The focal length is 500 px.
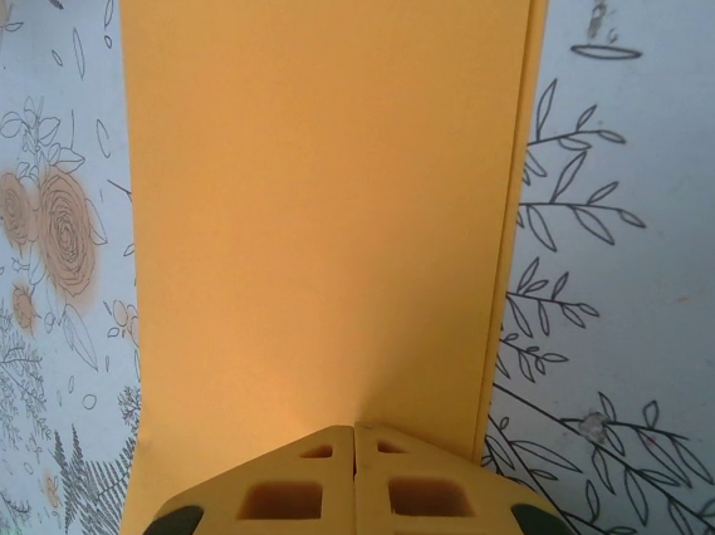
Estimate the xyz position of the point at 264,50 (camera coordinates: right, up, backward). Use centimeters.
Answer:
(-1.7, 4.0, -9.0)

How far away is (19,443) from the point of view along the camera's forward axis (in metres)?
0.226

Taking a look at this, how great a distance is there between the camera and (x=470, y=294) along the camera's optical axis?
0.074 metres

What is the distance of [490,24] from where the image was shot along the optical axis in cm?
6.6

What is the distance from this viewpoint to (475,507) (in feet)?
0.210

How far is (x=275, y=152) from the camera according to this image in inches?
3.65

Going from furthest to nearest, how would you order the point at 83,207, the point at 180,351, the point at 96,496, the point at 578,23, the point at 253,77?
the point at 96,496, the point at 83,207, the point at 180,351, the point at 253,77, the point at 578,23

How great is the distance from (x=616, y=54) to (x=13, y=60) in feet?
0.592

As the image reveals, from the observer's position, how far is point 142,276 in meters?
0.131

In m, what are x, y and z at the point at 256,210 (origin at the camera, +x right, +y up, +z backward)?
(-0.020, 0.011, -0.098)

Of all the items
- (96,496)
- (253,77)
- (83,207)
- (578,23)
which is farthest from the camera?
(96,496)

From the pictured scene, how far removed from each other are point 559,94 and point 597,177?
0.038ft

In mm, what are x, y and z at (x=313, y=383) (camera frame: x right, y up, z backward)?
(-9, -23, -97)

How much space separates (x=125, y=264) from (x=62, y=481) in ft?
0.397

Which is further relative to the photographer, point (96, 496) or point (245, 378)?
point (96, 496)

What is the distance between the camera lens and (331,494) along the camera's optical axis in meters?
0.067

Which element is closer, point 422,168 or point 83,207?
point 422,168

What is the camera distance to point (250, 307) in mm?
105

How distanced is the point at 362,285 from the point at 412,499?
0.034 metres

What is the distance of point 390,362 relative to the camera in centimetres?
8.5

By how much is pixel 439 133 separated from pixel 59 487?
0.218 m

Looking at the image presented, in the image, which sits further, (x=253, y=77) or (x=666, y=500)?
(x=253, y=77)

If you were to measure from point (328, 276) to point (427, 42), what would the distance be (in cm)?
4.2
